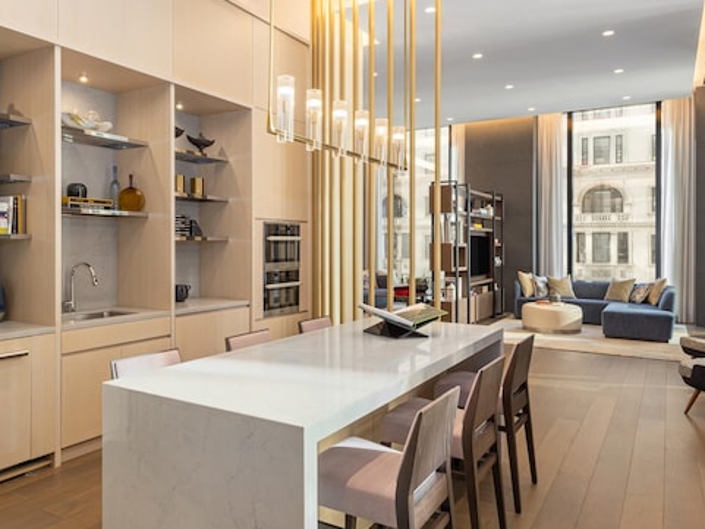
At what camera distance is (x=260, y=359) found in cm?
252

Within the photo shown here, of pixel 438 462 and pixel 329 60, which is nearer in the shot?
pixel 438 462

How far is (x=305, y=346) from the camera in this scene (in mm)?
2881

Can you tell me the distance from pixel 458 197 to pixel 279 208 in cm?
417

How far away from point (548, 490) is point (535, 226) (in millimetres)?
8219

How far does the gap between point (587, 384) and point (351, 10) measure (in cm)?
428

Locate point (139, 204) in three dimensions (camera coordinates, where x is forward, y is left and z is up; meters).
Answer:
(4.10, 1.58, 0.45)

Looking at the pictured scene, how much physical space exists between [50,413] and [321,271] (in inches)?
113

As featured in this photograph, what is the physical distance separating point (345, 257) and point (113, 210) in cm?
246

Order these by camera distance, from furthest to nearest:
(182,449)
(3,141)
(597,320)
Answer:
(597,320) > (3,141) > (182,449)

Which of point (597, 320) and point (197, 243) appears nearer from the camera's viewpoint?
point (197, 243)

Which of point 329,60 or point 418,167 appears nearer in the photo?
point 329,60

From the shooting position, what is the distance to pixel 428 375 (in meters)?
2.41

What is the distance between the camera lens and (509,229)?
35.7 feet

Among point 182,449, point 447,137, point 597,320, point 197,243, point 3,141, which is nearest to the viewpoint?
point 182,449

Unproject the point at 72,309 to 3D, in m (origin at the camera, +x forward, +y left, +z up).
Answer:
(3.94, 2.00, -0.33)

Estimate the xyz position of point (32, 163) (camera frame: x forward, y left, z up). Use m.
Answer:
(3.31, 1.95, 0.62)

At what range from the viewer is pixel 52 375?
3214 mm

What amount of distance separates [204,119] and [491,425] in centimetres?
369

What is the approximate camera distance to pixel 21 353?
3.04 meters

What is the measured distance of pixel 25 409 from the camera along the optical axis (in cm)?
308

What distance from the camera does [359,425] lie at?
8.50ft

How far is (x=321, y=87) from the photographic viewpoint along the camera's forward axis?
549cm
